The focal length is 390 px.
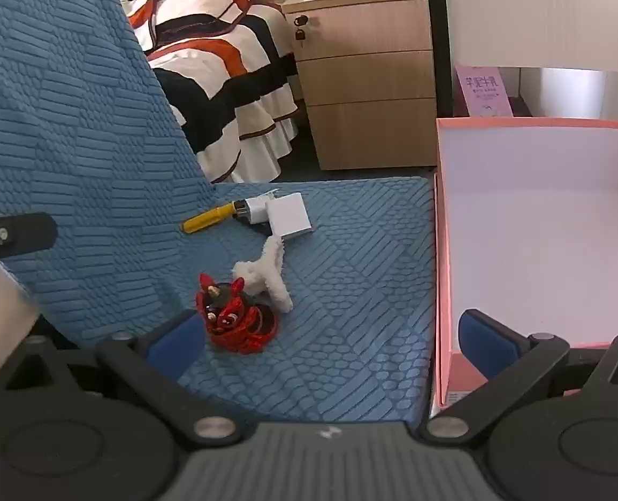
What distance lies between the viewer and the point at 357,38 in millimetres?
925

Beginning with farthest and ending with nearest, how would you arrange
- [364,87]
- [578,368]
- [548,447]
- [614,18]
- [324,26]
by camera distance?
[364,87]
[324,26]
[614,18]
[578,368]
[548,447]

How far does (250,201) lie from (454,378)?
1.261 ft

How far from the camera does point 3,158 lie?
1.058 feet

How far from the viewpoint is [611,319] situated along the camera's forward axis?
33.3 centimetres

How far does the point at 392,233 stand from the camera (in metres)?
0.50

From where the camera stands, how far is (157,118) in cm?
54.1

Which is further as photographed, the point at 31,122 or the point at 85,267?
the point at 85,267

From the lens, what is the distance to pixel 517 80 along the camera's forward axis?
126.8cm

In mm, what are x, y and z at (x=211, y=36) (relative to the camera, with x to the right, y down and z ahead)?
(-246, -516, 854)

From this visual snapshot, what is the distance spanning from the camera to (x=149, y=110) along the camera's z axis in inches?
20.67

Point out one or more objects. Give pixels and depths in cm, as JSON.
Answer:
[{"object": "striped blanket", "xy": [219, 63], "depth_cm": 79.2}, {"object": "blue-covered chair seat", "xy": [357, 273], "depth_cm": 47.2}, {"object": "white charger plug", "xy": [254, 209], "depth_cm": 54.6}, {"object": "white square box", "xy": [291, 213], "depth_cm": 52.3}, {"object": "red dragon figurine", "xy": [234, 320], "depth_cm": 39.2}, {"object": "open pink box", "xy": [578, 230], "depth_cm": 43.1}]

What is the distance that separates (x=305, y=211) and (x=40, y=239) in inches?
15.19

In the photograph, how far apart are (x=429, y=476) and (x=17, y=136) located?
467 millimetres

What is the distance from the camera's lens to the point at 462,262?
1.463 ft

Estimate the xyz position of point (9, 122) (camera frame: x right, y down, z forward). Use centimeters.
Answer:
(-32.6, -12.9, 32.4)

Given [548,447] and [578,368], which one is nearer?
[548,447]

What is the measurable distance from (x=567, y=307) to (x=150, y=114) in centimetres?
59.7
